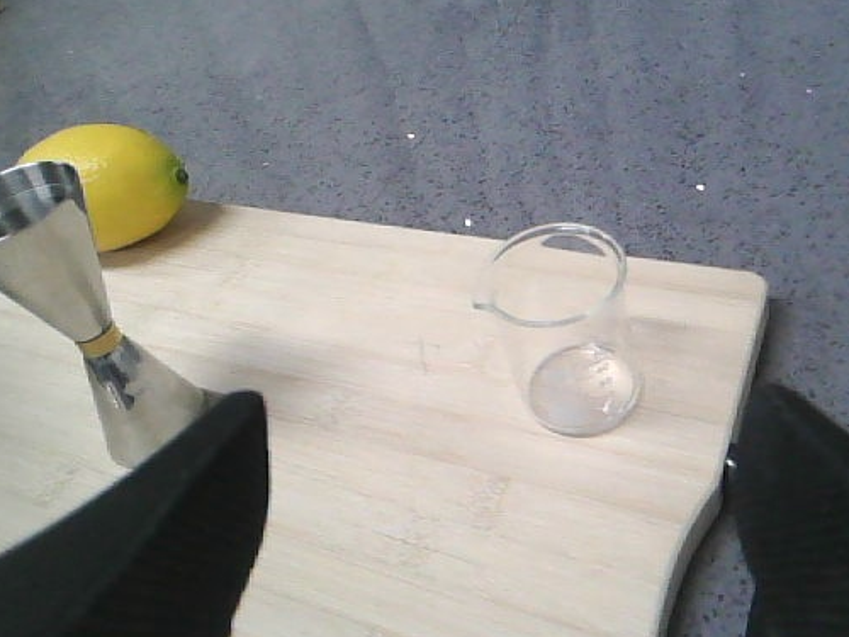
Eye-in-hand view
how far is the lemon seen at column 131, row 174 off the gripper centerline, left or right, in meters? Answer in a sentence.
Lining my fingers up with the lemon seen at column 131, row 174 takes a sideways move of 0.182 m left.
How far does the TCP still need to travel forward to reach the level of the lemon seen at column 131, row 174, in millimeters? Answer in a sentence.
Counting only the direction the gripper points, the lemon seen at column 131, row 174 is ahead of the jaw tips by 292 mm.
